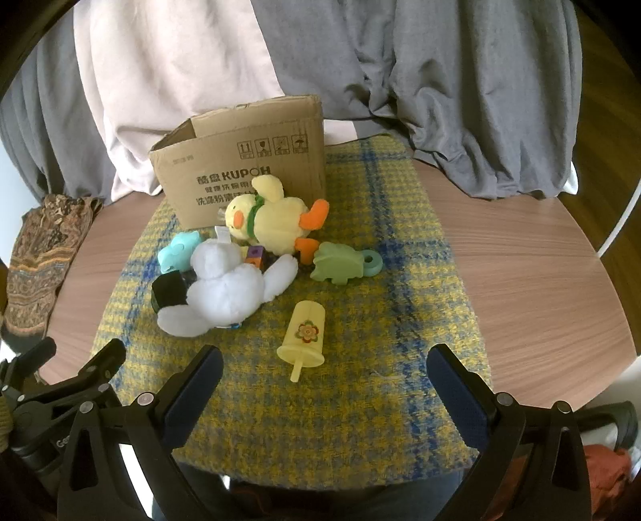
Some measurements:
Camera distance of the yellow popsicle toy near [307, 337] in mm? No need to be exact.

212 mm.

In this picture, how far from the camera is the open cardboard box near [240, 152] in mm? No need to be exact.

254 mm.

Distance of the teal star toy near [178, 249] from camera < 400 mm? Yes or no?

Yes.

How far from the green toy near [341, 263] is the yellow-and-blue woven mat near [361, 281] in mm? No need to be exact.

43 mm.

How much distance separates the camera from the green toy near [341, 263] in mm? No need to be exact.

249 mm.

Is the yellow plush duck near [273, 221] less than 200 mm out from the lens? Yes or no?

No.

